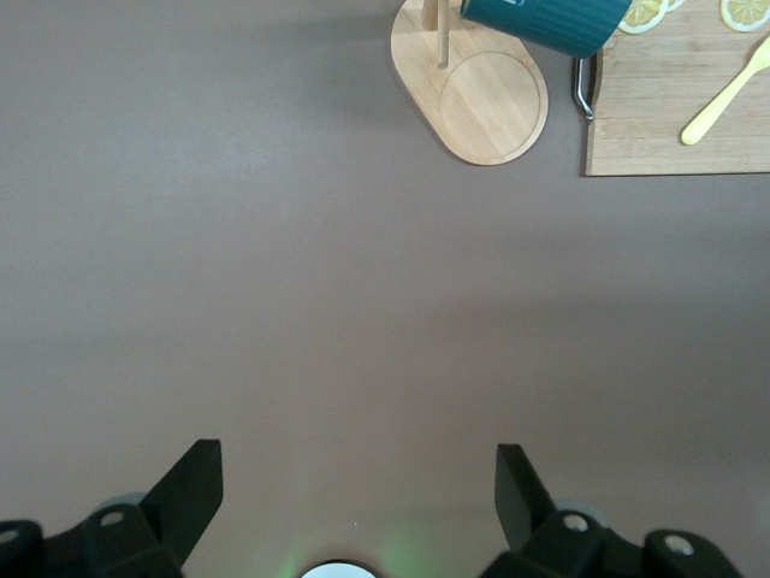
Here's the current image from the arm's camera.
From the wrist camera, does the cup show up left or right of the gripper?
Right
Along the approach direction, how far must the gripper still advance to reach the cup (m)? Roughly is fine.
0.17 m
